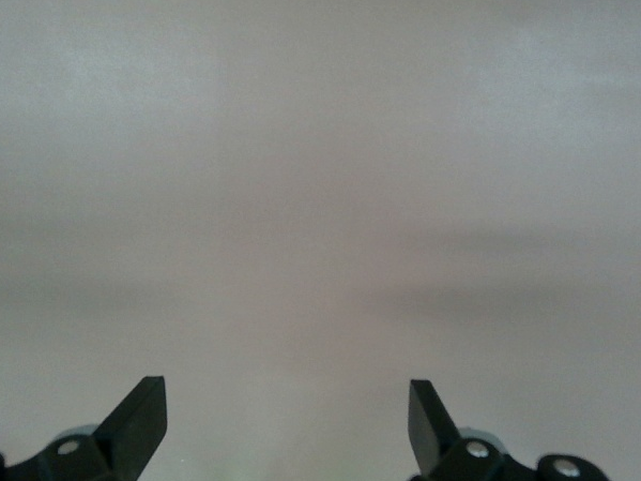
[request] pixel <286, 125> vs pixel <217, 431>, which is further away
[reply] pixel <217, 431>
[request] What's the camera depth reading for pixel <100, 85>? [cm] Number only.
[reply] 48.1
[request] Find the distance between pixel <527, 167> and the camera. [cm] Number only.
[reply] 49.3
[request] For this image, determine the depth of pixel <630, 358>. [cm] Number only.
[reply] 53.8
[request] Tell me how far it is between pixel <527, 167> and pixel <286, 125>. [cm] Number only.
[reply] 29.2
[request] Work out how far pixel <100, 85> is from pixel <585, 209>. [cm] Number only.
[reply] 60.1
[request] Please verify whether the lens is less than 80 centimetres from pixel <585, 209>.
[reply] yep
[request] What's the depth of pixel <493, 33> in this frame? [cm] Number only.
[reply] 46.5
